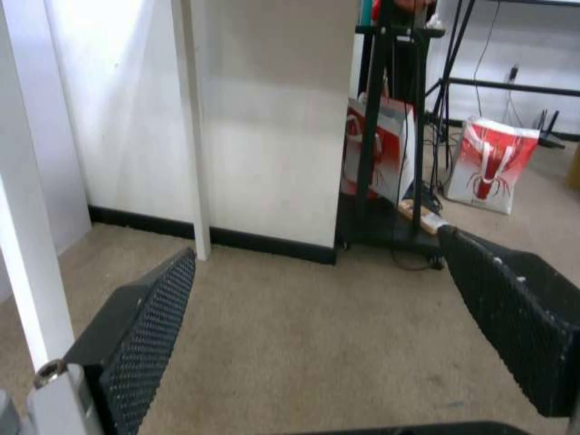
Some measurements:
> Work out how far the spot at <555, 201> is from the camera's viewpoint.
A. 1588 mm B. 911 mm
A
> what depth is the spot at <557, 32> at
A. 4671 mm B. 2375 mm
B
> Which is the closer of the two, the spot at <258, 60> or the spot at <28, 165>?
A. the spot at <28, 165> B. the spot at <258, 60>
A
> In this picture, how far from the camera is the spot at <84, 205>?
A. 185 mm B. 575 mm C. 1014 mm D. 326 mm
C
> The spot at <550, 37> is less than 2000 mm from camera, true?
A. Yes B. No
B
